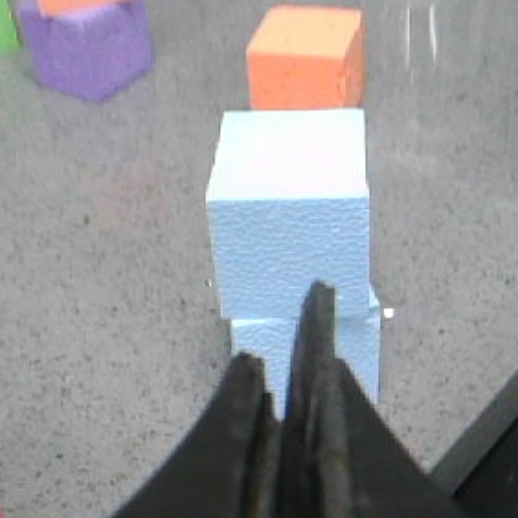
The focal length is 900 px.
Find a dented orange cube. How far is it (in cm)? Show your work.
Location: (305, 50)
Edges: (248, 57), (362, 57)
Span in pixels = 362 - 248 = 114 px
True span ≈ 7.2 cm
Distance from the camera = focal length × true span / span in pixels = 900 × 7.2 / 114 = 56.8 cm
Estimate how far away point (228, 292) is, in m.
0.348
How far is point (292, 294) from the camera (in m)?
0.348
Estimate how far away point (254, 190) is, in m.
0.323
